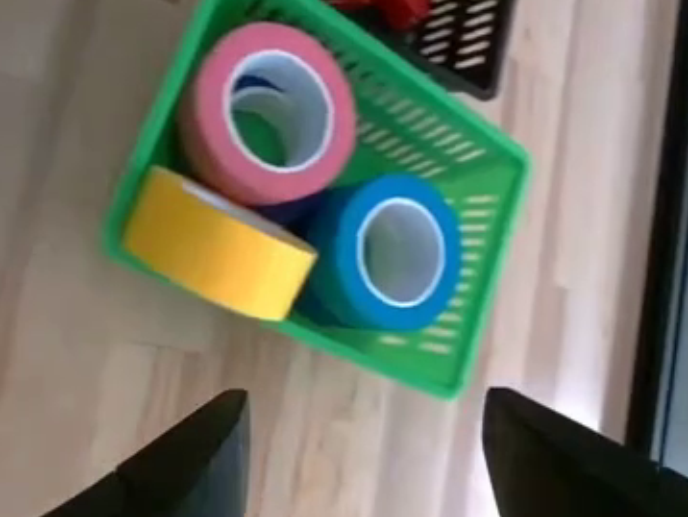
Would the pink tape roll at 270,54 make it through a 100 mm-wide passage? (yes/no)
yes

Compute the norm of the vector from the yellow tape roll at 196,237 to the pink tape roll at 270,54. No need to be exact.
79 mm

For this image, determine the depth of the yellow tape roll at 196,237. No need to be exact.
176 mm

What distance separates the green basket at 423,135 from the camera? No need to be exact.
264 mm

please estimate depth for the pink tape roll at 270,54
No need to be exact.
214 mm

